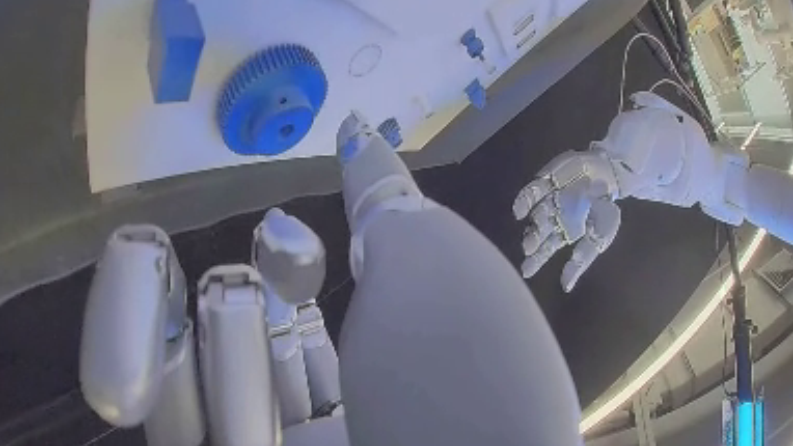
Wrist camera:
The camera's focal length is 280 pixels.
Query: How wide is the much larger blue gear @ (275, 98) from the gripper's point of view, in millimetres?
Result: 57
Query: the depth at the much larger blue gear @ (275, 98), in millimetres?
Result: 122
